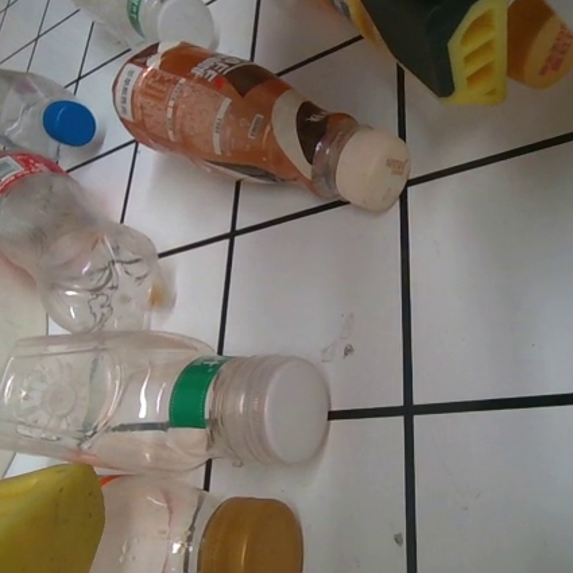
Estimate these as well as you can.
6 centimetres: is the brown bottle at (x=209, y=107) wider than that?
(A) No (B) Yes
Answer:
(A) No
How much distance separates the camera from the brown bottle at (x=209, y=107)?
(A) 38 centimetres (B) 24 centimetres (C) 58 centimetres
Answer:
(B) 24 centimetres
the depth at the tan cap at (x=251, y=552)?
(A) 28 centimetres (B) 18 centimetres
Answer:
(B) 18 centimetres
